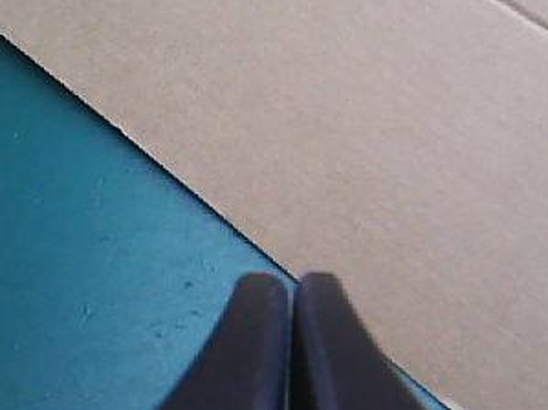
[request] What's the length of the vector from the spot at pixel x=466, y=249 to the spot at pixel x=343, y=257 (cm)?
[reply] roughly 3 cm
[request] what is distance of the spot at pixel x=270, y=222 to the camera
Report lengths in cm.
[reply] roughly 26 cm
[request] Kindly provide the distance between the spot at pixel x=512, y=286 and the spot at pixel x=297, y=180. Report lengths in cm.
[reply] roughly 7 cm
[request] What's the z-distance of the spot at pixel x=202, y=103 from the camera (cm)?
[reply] roughly 27 cm
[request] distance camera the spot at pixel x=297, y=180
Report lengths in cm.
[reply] roughly 26 cm
